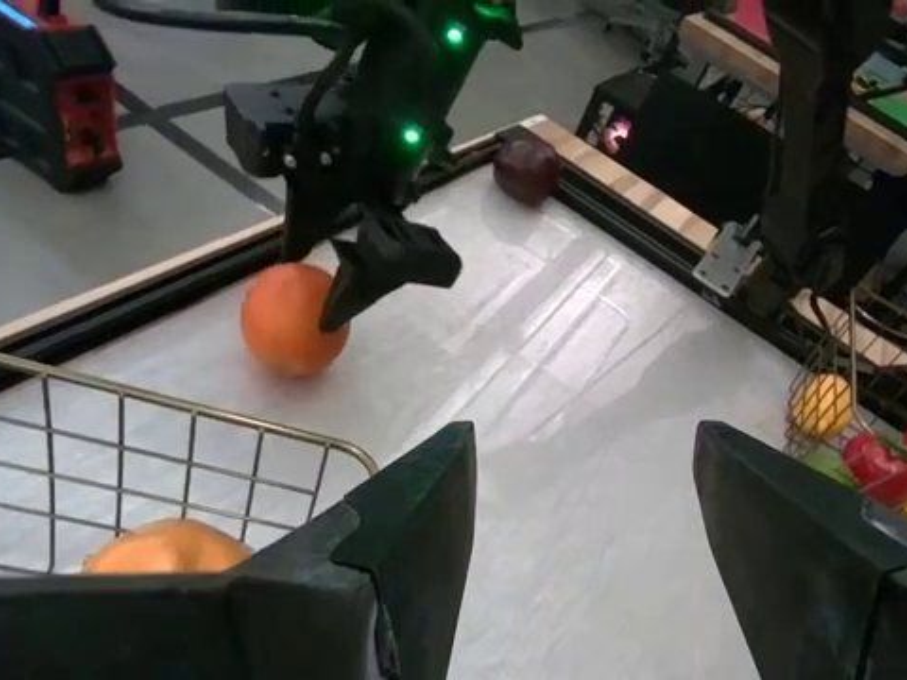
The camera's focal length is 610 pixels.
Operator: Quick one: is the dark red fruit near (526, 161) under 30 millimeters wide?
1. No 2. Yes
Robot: 1.
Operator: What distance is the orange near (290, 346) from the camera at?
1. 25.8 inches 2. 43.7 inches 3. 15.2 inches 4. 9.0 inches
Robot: 3.
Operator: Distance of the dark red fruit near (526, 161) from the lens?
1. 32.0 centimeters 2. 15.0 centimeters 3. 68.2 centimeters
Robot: 3.
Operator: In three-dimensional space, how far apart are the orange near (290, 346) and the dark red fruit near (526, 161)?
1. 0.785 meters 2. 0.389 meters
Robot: 2.
